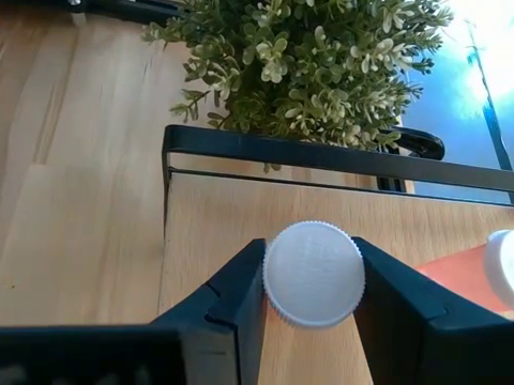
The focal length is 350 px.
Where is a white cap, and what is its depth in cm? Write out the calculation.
Pixel: (315, 279)
Edge pixels: (313, 221), (313, 326)
Apparent size = 326 - 221 = 105 px
Physical size ~ 2.5 cm
Depth = focal length * physical size / apparent size = 350 * 2.5 / 105 = 8.3 cm
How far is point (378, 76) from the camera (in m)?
0.199
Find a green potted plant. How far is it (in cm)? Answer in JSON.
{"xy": [300, 62], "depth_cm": 18.2}
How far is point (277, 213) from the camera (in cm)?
15.8
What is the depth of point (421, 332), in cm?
6.1
